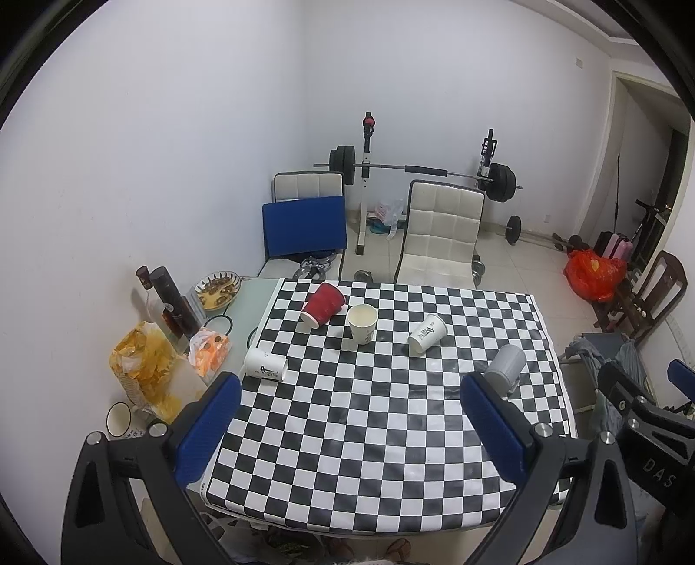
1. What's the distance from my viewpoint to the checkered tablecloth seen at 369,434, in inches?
20.1 inches
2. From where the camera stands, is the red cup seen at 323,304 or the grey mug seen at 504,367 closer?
the grey mug
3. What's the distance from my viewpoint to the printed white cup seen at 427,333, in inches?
25.4 inches
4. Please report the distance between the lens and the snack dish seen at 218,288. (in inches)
32.2 inches
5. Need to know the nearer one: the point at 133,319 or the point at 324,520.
the point at 324,520
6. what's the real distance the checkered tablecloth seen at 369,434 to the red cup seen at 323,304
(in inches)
14.1 inches
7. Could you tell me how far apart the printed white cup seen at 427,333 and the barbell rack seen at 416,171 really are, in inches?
65.4 inches
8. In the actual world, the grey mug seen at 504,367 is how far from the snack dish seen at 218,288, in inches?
34.3 inches
